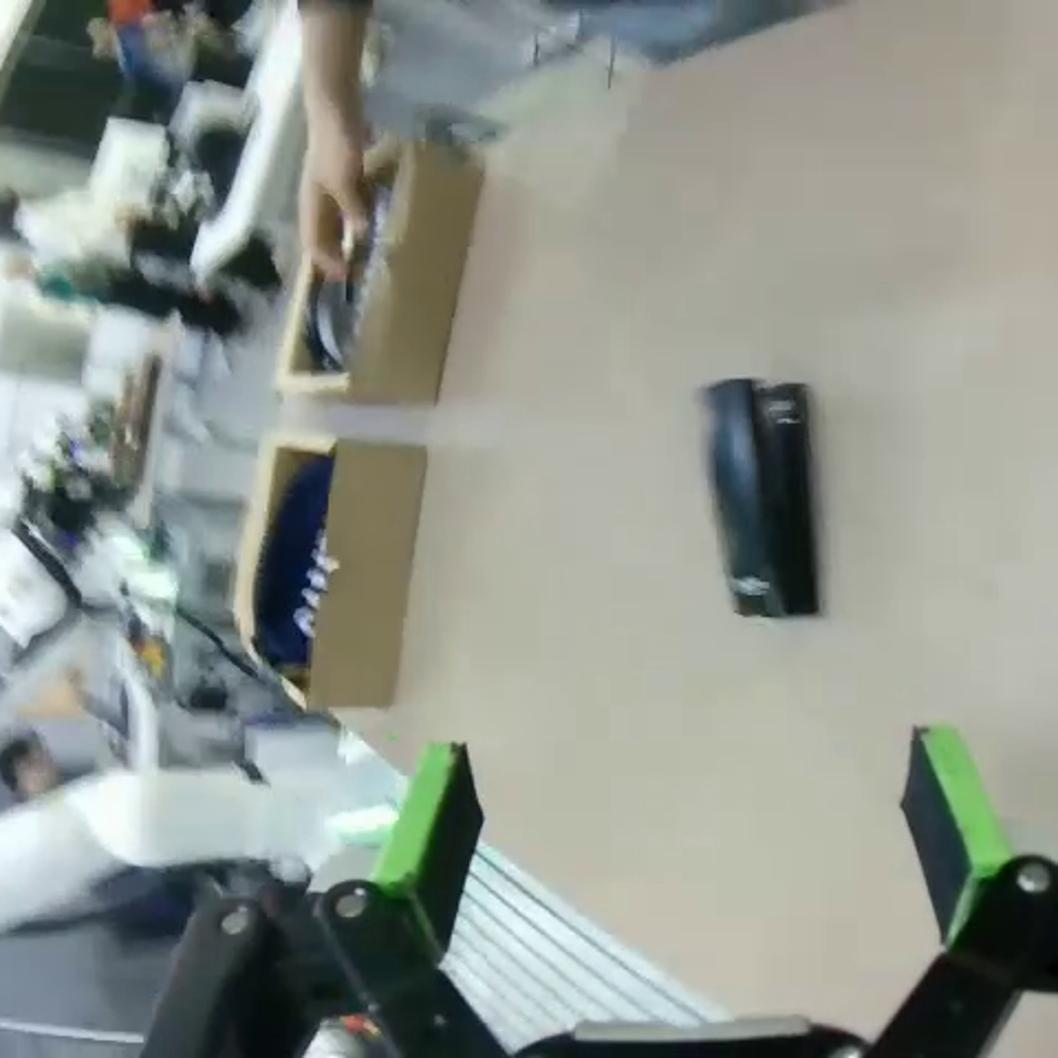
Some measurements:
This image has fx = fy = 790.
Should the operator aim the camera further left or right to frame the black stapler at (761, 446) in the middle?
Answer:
right
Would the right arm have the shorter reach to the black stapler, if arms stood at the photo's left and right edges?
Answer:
yes
